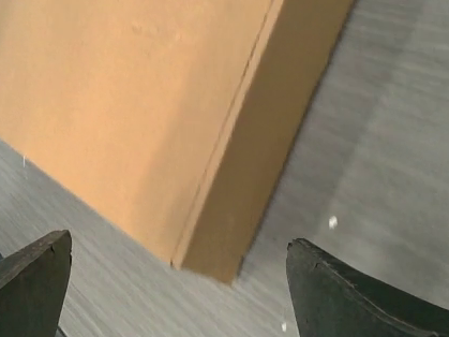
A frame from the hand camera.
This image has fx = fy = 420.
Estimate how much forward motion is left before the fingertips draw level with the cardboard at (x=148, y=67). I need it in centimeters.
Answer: Estimated 9.3 centimeters.
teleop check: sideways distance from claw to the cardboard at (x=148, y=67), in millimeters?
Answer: 15 millimeters to the left, approximately.
